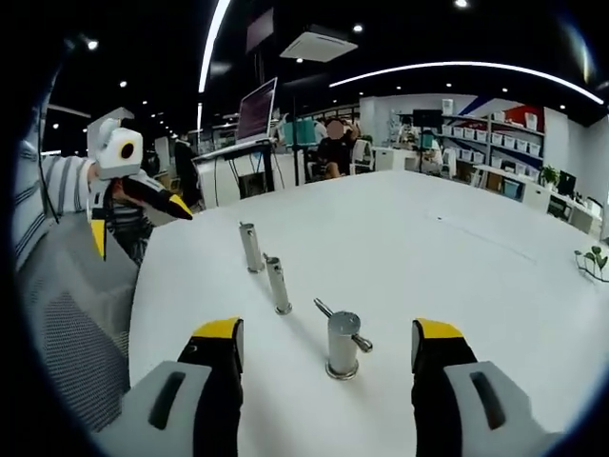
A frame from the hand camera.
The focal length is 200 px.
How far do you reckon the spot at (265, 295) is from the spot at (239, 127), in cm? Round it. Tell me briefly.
90 cm or so.
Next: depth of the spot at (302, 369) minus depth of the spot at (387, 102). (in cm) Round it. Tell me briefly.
-484 cm.
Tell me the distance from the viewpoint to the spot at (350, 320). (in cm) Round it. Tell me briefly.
Somewhere near 11 cm.
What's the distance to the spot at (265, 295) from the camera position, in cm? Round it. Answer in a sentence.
I'd estimate 22 cm.
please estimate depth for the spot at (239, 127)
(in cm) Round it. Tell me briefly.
Looks like 83 cm.
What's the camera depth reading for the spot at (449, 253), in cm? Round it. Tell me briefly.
Depth: 27 cm.
